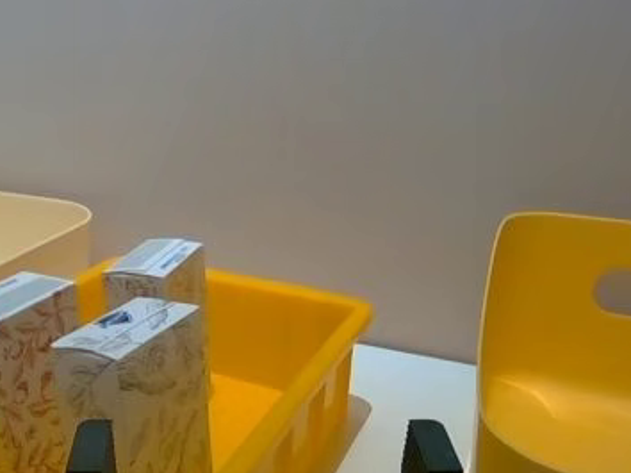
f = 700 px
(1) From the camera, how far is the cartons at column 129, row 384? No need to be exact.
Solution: roughly 26 cm
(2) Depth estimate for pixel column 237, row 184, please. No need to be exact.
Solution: roughly 52 cm
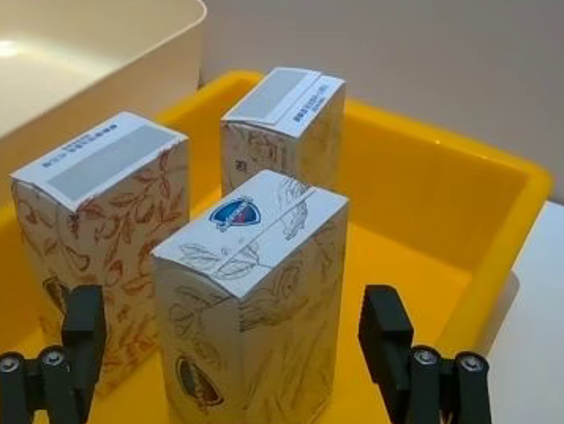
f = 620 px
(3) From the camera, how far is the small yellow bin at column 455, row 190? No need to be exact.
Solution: roughly 32 cm
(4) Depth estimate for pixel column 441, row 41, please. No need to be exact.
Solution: roughly 39 cm
